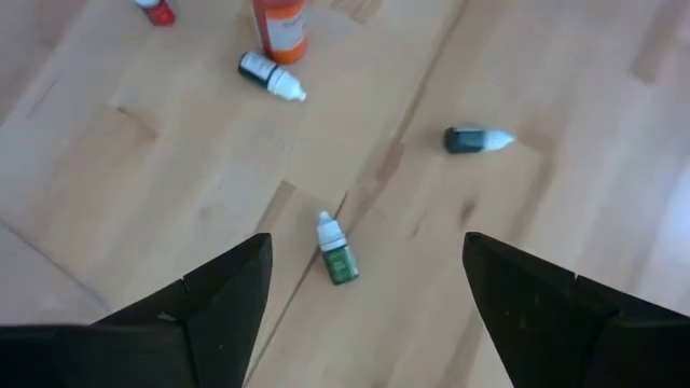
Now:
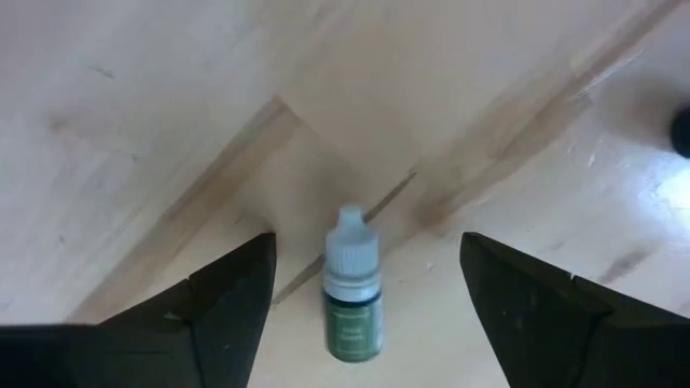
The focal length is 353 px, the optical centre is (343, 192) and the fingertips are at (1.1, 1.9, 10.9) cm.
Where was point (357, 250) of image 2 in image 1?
[328, 225]
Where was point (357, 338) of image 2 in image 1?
[342, 267]
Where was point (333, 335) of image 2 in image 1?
[332, 270]
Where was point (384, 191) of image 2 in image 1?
[337, 205]
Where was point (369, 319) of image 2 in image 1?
[344, 255]
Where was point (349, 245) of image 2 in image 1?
[324, 224]
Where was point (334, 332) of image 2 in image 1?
[332, 268]
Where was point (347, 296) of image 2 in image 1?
[330, 247]
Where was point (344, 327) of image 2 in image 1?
[334, 262]
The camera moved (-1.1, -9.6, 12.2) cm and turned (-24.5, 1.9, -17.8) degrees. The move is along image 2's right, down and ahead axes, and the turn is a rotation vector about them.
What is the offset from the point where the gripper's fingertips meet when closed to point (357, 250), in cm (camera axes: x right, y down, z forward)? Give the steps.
In image 1: (328, 225)
Lens distortion: small
With the camera's turn undone = (328, 225) rotated by (24.5, -1.9, 17.8) degrees = (330, 63)
Shift in y = 63 - 250 = -187 px
Pixels from centre = 63 - 192 = -129 px
Depth = (focal length * move down - pixels from centre * move ahead) / shift = (353 * (-9.6) - (-129) * 12.2) / (-187) = (-3388.8 - (-1573.8)) / (-187) = -1815 / (-187) = 9.7 cm
Right of the camera = (x - centre x) * depth / focal length = (357 - 343) * 9.7 / 353 = 0.4 cm
Down from the camera = (y - centre y) * depth / focal length = (250 - 192) * 9.7 / 353 = 1.6 cm
Offset = (right, down, depth) - fingertips = (0.4, 1.6, 9.7) - (1.1, 1.9, 10.9) = (-0.7, -0.3, -1.2) cm
If I closed now, would that point be between the fingertips? yes
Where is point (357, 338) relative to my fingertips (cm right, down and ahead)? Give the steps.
In image 1: (342, 267)
Lens distortion: small
With the camera's turn undone = (342, 267) rotated by (24.5, -1.9, 17.8) degrees = (331, 110)
Shift in y = 110 - 338 = -228 px
Pixels from centre = 110 - 192 = -82 px
Depth = (focal length * move down - pixels from centre * move ahead) / shift = (353 * (-9.6) - (-82) * 12.2) / (-228) = (-3388.8 - (-1000.4)) / (-228) = -2388.4 / (-228) = 10.5 cm
Right of the camera = (x - centre x) * depth / focal length = (357 - 343) * 10.5 / 353 = 0.4 cm
Down from the camera = (y - centre y) * depth / focal length = (338 - 192) * 10.5 / 353 = 4.3 cm
Offset = (right, down, depth) - fingertips = (0.4, 4.3, 10.5) - (1.1, 1.9, 10.9) = (-0.7, 2.4, -0.4) cm
If I closed now, would that point be between the fingertips? no
